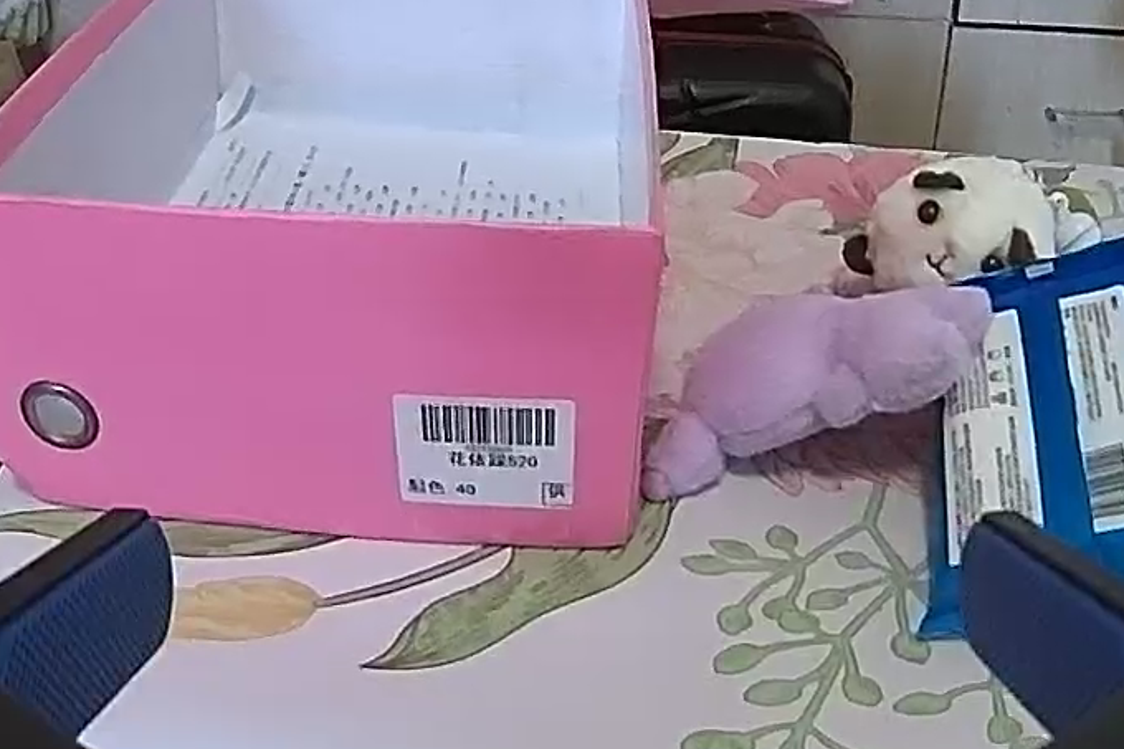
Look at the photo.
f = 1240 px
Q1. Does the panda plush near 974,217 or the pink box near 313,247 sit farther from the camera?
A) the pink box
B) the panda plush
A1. B) the panda plush

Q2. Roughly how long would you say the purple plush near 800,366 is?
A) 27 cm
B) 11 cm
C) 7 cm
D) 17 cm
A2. B) 11 cm

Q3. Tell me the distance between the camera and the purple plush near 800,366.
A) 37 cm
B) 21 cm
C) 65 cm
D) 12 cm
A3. A) 37 cm

